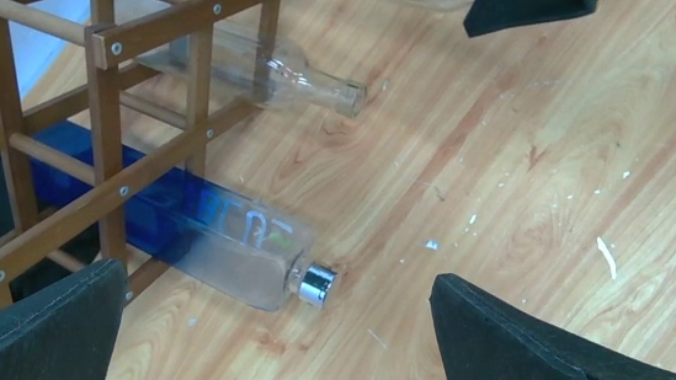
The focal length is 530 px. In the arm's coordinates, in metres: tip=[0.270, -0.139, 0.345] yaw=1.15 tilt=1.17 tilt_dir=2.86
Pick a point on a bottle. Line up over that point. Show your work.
Bottle: pixel (235, 242)
Where the gripper would land: (398, 336)
Error right in the picture ≈ -0.109 m
Error up in the picture ≈ 0.064 m
Picture right, in the arm's axes = (cos(yaw), sin(yaw)) = (cos(1.15), sin(1.15)) = (0.408, 0.913)
Picture up, in the arm's axes = (-sin(yaw), cos(yaw)) = (-0.913, 0.408)
Move = error right · picture right + error up · picture up = -0.109 · (0.408, 0.913) + 0.064 · (-0.913, 0.408) = (-0.103, -0.073) m
Target = tip + move = (0.270, -0.139) + (-0.103, -0.073) = (0.167, -0.212) m
Distance to move = √((-0.103)² + (-0.073)²) = 0.126 m
Lined up before the move (within 0.02 m)? 0.126 ≥ 0.02, so no
